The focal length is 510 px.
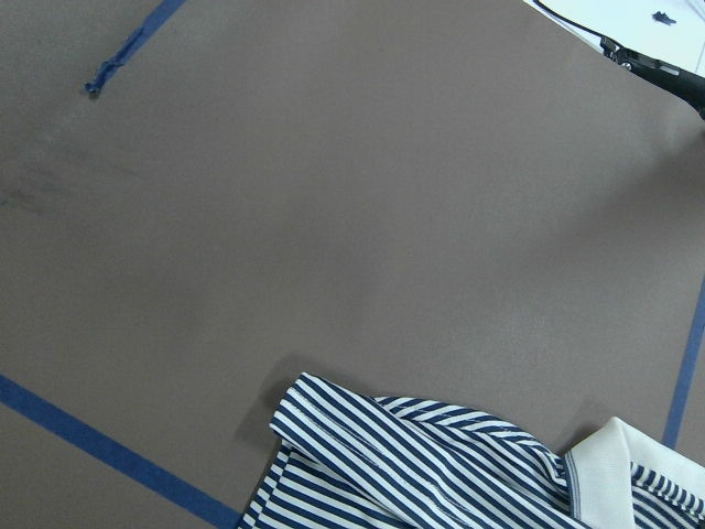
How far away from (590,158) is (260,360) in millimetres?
268

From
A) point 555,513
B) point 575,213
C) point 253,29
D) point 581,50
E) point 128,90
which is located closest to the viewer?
point 555,513

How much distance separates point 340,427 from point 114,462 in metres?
0.106

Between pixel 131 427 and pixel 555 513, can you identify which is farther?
pixel 555 513

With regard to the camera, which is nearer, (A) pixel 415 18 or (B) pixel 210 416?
(B) pixel 210 416

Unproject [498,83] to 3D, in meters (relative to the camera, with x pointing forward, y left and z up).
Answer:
(0.361, -0.102, 0.130)

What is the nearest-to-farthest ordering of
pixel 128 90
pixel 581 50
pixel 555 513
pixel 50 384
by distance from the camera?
pixel 50 384, pixel 555 513, pixel 128 90, pixel 581 50

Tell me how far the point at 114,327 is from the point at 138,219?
5.8 cm

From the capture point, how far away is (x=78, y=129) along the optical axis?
10.89 inches

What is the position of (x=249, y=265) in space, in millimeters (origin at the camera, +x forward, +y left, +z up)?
(278, 56, 1)

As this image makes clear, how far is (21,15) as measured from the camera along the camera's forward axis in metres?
0.287

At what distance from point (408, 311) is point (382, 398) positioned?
5.1 cm

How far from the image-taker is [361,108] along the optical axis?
1.069 feet

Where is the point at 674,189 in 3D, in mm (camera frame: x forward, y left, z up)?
(373, -235, 57)

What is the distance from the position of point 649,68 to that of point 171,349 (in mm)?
481

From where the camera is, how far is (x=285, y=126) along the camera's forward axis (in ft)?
1.012

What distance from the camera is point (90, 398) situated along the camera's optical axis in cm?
24.0

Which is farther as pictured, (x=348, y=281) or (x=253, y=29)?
(x=253, y=29)

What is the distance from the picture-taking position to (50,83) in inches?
11.03

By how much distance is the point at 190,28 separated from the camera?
0.312m

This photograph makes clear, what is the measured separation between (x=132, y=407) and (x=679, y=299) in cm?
34.3

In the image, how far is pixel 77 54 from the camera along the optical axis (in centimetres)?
28.9

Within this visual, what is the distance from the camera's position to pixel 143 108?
289 millimetres
